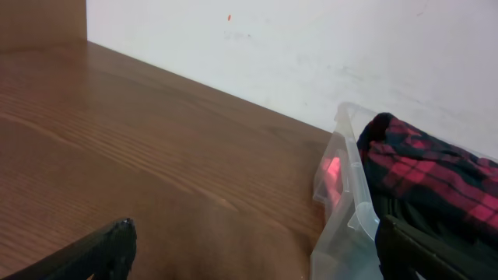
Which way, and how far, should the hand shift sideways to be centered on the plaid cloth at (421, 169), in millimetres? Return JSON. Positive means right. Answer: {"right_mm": 176}
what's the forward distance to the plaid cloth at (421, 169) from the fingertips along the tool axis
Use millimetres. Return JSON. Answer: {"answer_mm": 148}
